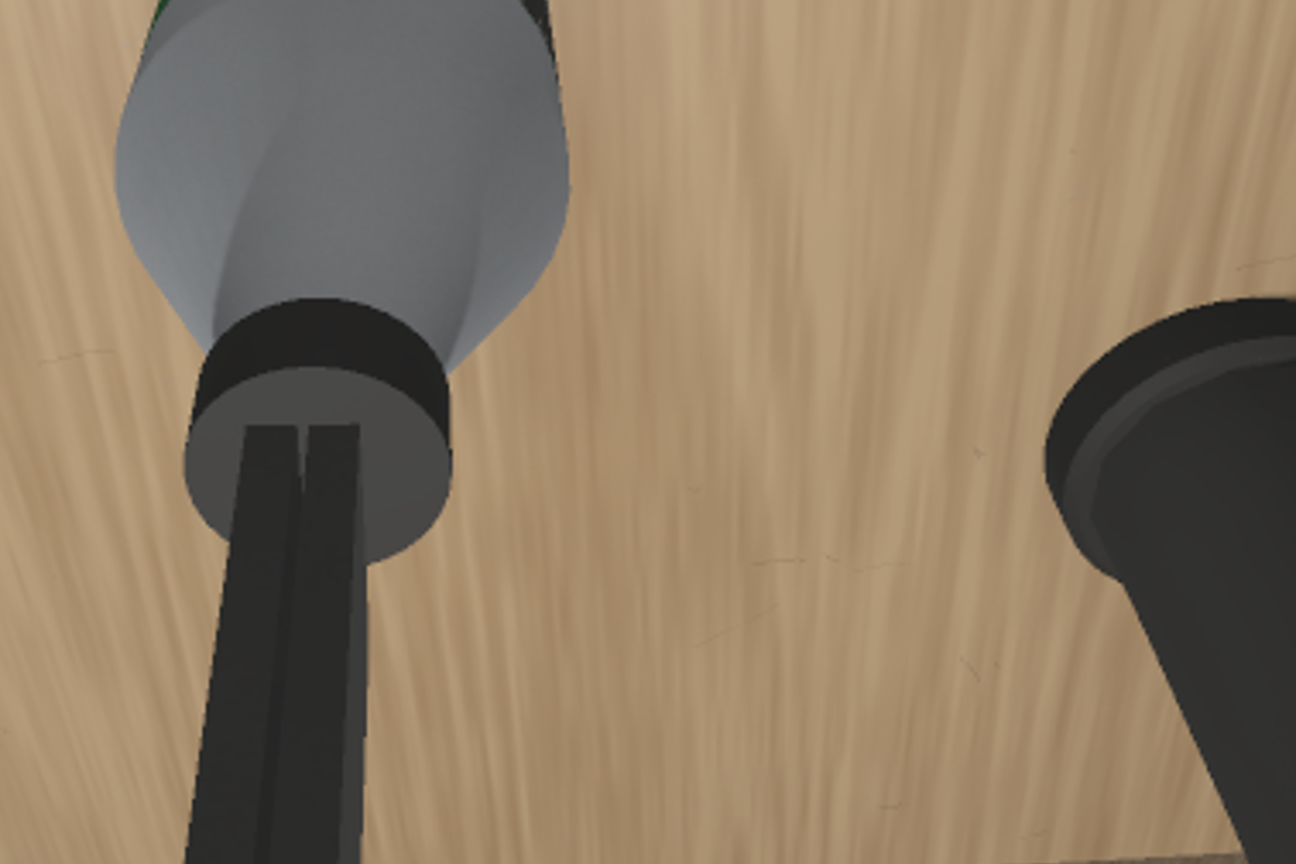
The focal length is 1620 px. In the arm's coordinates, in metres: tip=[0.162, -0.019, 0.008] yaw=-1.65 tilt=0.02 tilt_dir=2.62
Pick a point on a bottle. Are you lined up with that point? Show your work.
Bottle: pixel (348, 101)
Where the gripper would land: (355, 32)
Gap right in the image ≈ -0.001 m
Gap up in the image ≈ -0.004 m
Image right, in the arm's axes = (cos(yaw), sin(yaw)) = (cos(-1.65), sin(-1.65)) = (-0.079, -0.997)
Image up, in the arm's axes = (-sin(yaw), cos(yaw)) = (0.997, -0.079)
Move = gap right × image right + gap up × image up = -0.001 × (-0.079, -0.997) + (-0.004) × (0.997, -0.079) = (-0.004, 0.001) m
Target = tip + move = (0.162, -0.019) + (-0.004, 0.001) = (0.158, -0.018) m
Length of the move = √((-0.004)² + 0.001²) = 0.004 m
Lined up (within 0.02 m)? 0.004 < 0.02, so yes
